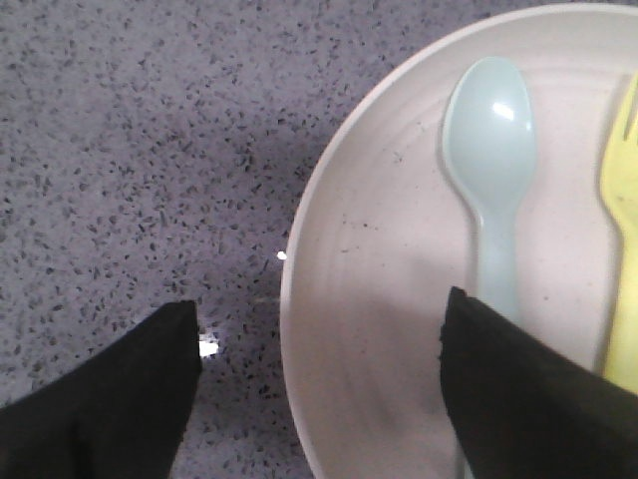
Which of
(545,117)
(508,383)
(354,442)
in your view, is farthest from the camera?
(545,117)

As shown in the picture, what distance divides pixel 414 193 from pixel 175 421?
4.29 inches

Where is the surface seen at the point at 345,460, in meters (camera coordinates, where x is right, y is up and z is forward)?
(0.008, -0.073, 0.148)

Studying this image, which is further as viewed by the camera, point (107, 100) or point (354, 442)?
point (107, 100)

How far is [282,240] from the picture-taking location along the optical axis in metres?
0.175

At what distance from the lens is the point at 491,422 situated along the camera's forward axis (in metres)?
0.091

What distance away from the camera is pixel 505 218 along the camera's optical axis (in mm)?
166

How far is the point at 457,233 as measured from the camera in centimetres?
17.3

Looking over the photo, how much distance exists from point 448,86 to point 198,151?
0.091 metres

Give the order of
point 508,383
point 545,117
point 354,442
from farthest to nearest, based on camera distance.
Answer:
point 545,117, point 354,442, point 508,383

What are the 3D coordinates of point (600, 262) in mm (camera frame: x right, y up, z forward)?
(97, -16, 171)

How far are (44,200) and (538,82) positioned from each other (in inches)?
7.16

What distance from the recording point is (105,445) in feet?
0.236

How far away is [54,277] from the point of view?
0.172 m

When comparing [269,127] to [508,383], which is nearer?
[508,383]

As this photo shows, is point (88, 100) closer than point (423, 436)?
No

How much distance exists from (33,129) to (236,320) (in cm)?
10.2

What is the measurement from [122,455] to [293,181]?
0.376ft

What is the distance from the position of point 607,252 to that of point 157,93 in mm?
171

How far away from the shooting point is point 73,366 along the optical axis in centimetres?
16.7

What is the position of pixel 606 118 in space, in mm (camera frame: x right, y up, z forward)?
(104, 36, 178)

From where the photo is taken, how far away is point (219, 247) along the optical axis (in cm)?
17.4

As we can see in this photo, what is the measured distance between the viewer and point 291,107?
0.597 feet
